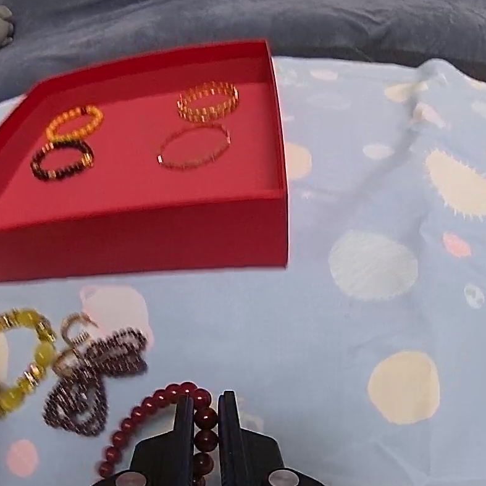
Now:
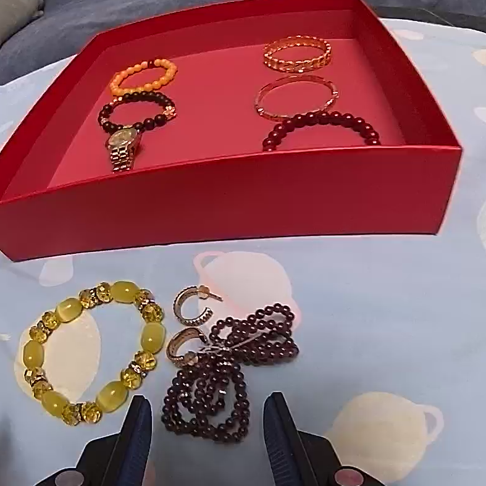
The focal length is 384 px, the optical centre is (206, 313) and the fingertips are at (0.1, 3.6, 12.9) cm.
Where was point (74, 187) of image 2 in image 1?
[0, 231]
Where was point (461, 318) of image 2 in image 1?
[295, 341]
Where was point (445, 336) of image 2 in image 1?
[277, 357]
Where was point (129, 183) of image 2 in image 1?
[42, 228]
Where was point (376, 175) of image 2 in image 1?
[230, 219]
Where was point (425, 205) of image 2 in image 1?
[272, 243]
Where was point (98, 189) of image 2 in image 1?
[19, 232]
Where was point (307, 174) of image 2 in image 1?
[177, 220]
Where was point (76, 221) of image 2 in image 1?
[1, 257]
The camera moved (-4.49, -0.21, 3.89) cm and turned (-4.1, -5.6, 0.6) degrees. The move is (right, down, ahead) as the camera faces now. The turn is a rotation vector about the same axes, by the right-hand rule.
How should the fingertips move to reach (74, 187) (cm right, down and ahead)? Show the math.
In image 1: (0, 231)
Lens distortion: too large to triangulate
Depth: about 15.3 cm
Right of the camera: about -5.7 cm
Down from the camera: about -5.5 cm
Offset = (right, down, depth) - fingertips = (-5.7, -5.5, 15.3) - (0.1, 3.6, 12.9) = (-5.8, -9.1, 2.4) cm
Between the fingers? no
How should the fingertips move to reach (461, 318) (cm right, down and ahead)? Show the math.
In image 1: (295, 341)
Lens distortion: too large to triangulate
Depth: about 12.9 cm
Right of the camera: about 10.2 cm
Down from the camera: about 0.2 cm
Offset = (right, down, depth) - fingertips = (10.2, 0.2, 12.9) - (0.1, 3.6, 12.9) = (10.1, -3.4, 0.0) cm
Between the fingers? no
